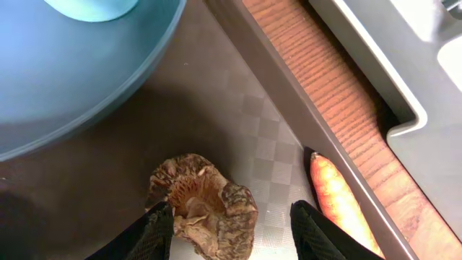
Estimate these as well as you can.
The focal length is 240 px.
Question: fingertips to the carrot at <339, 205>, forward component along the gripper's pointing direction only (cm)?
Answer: 3 centimeters.

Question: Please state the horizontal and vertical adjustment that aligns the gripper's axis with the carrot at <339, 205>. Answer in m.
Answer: It's 0.06 meters to the right and 0.02 meters down in the gripper's frame.

